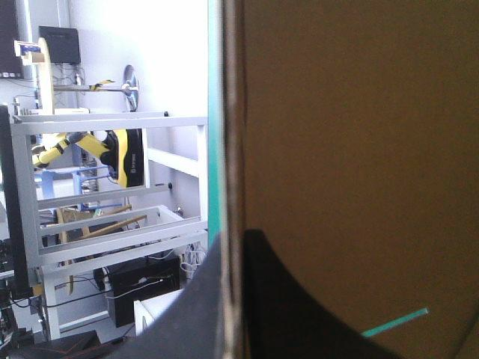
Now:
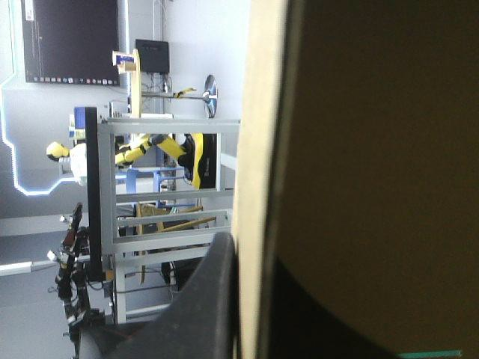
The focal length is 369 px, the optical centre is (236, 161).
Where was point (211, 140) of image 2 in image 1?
[136, 135]
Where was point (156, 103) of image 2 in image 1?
[68, 97]
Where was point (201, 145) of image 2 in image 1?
[125, 141]
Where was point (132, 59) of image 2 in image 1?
[38, 49]
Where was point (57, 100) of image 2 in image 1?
out of view
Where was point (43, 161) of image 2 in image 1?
out of view
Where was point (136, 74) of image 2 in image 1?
[45, 66]
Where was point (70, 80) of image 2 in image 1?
out of view
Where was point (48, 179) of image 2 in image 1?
out of view
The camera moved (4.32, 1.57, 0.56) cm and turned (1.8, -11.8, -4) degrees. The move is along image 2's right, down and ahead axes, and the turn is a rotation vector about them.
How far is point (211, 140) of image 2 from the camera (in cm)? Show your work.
Match in image 1: (136, 135)
Lens distortion: small
With the camera's turn undone = (136, 135) rotated by (-1.8, 11.8, 4) degrees = (216, 143)
Parallax in x = 216 - 211 = 5 px, too small to triangulate
Depth by eye ≈ 345.6 cm
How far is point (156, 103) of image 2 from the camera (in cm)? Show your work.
Match in image 1: (68, 97)
Lens distortion: small
With the camera's turn undone = (68, 97) rotated by (-1.8, 11.8, 4) degrees = (158, 105)
Parallax in x = 158 - 156 = 2 px, too small to triangulate
Depth by eye ≈ 512.4 cm
